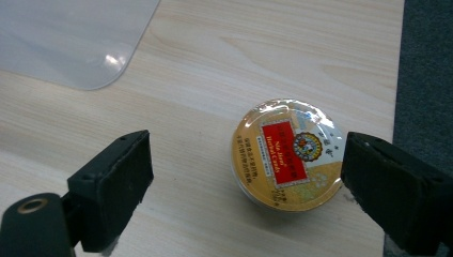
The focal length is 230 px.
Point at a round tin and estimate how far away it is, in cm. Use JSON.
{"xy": [289, 141], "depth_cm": 14.2}
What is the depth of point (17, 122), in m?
0.179
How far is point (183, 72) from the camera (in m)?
0.189
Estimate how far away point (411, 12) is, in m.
0.947
